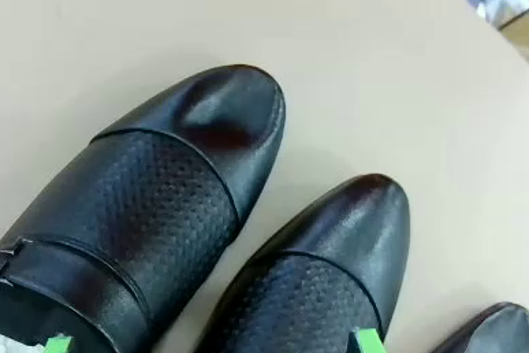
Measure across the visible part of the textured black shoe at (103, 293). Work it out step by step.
True span ≈ 7.8 cm
Opposite edges: (11, 227), (160, 334)
Span in the image = √((160 - 11)² + (334 - 227)²) = 183 px
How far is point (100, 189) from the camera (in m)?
0.205
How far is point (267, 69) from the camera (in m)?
0.285
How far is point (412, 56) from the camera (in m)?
0.305
